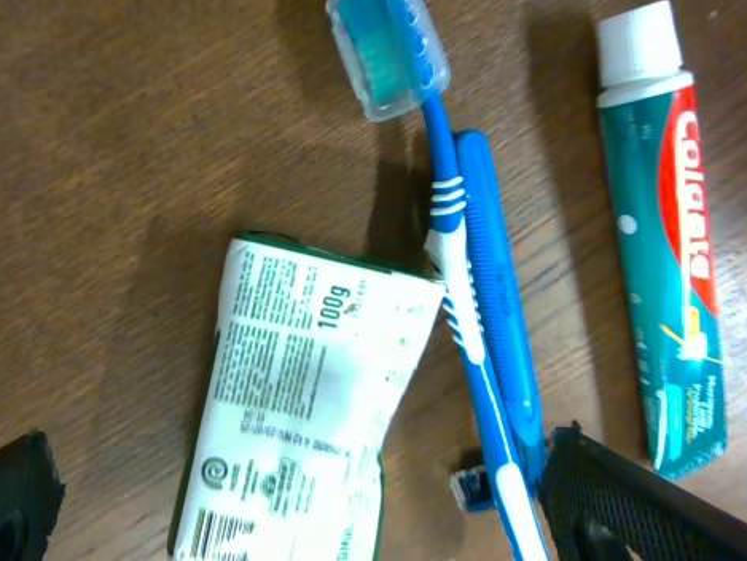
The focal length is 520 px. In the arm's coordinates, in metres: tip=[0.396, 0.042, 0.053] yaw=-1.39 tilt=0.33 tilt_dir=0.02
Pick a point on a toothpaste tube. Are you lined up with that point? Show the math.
Toothpaste tube: at (647, 99)
Going straight down, the gripper lands at: (293, 396)
Gap right in the picture ≈ 0.093 m
Gap up in the picture ≈ 0.075 m
Picture right, in the arm's axes = (cos(yaw), sin(yaw)) = (cos(-1.39), sin(-1.39)) = (0.180, -0.984)
Picture up, in the arm's axes = (-sin(yaw), cos(yaw)) = (0.984, 0.180)
Move = gap right * picture right + gap up * picture up = 0.093 * (0.180, -0.984) + 0.075 * (0.984, 0.180) = (0.091, -0.078) m
Target = tip + move = (0.396, 0.042) + (0.091, -0.078) = (0.487, -0.036) m
Length of the move = sqrt(0.091^2 + (-0.078)^2) = 0.120 m
Lined up (within 0.02 m)? 0.120 >= 0.02, so no
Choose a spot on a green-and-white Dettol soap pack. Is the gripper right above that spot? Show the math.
Green-and-white Dettol soap pack: at (325, 314)
Going straight down, the gripper lands at: (293, 396)
Gap right in the picture ≈ 0.008 m
Gap up in the picture ≈ 0.020 m
Picture right, in the arm's axes = (cos(yaw), sin(yaw)) = (cos(-1.39), sin(-1.39)) = (0.180, -0.984)
Picture up, in the arm's axes = (-sin(yaw), cos(yaw)) = (0.984, 0.180)
Move = gap right * picture right + gap up * picture up = 0.008 * (0.180, -0.984) + 0.020 * (0.984, 0.180) = (0.021, -0.004) m
Target = tip + move = (0.396, 0.042) + (0.021, -0.004) = (0.417, 0.038) m
Length of the move = sqrt(0.021^2 + (-0.004)^2) = 0.021 m
Lined up (within 0.02 m)? 0.021 >= 0.02, so no
